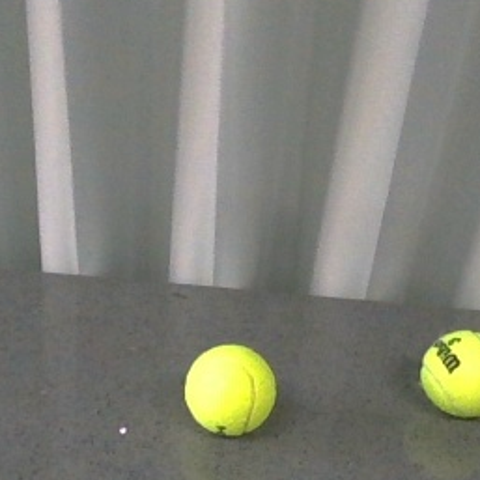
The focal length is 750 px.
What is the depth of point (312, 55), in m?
0.648
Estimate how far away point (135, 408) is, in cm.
57.9
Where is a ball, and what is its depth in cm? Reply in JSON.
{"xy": [469, 363], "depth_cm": 56.4}
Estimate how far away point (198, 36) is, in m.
0.634
